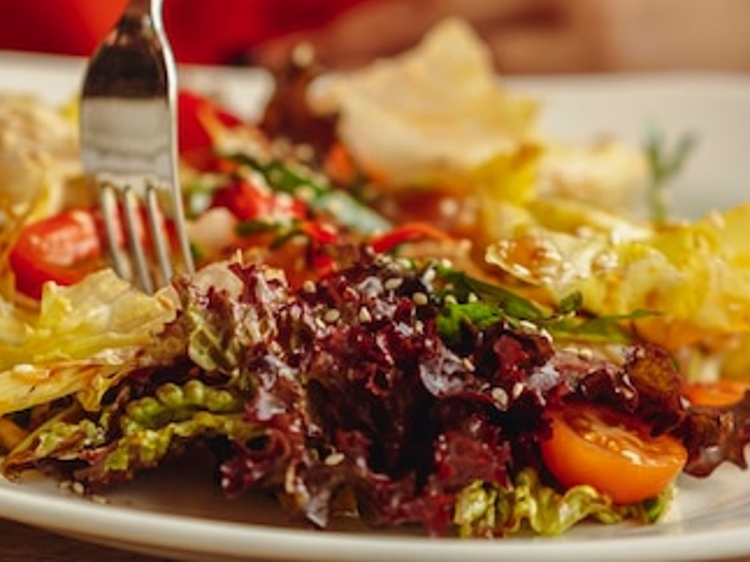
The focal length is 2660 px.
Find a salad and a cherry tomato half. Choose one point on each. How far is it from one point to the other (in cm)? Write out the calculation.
Salad: at (347, 310), depth ≈ 54.7 cm
Cherry tomato half: at (611, 454), depth ≈ 53.5 cm
Offset in the image plane ≈ 6.0 cm
Depth offset = 54.7 − 53.5 = 1.2 cm
Distance = √(offset in the image plane² + depth offset²) = √(6.0² + 1.2²) = 6.1 cm
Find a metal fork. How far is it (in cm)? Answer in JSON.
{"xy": [145, 89], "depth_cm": 60.8}
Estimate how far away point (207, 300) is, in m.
0.544
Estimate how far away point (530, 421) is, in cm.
54.2
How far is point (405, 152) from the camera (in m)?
0.701
